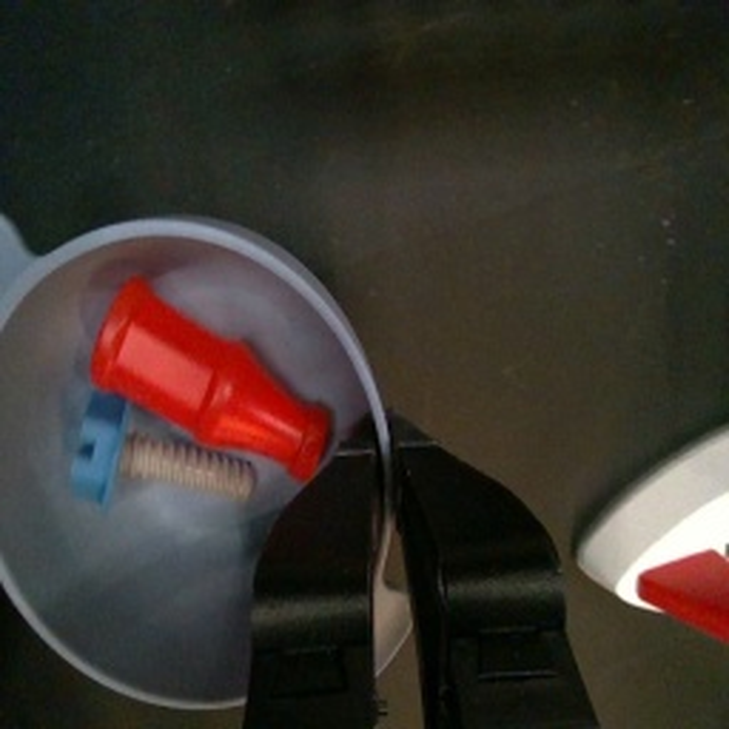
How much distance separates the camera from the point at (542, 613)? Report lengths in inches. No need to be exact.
3 inches
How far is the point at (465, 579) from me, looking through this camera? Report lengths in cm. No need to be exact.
7 centimetres
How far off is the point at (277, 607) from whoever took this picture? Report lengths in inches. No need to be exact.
3 inches
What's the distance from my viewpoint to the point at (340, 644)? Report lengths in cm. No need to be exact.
7 centimetres
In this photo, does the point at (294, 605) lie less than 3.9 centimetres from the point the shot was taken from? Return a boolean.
False
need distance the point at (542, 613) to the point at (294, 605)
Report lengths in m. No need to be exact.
0.04 metres
